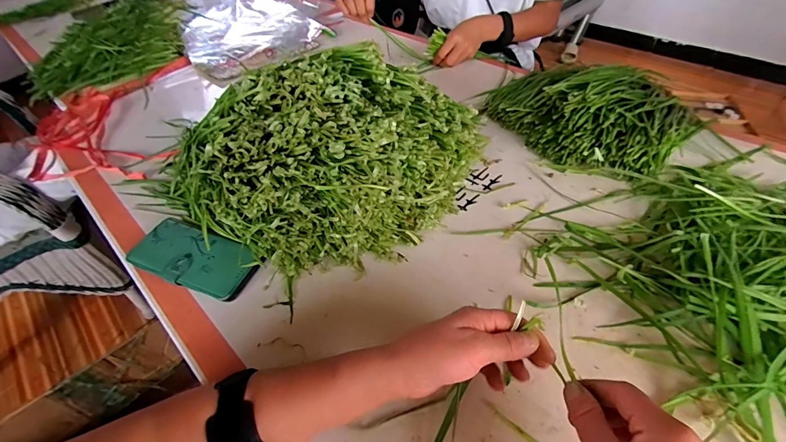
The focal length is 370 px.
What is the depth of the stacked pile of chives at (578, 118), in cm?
59.7
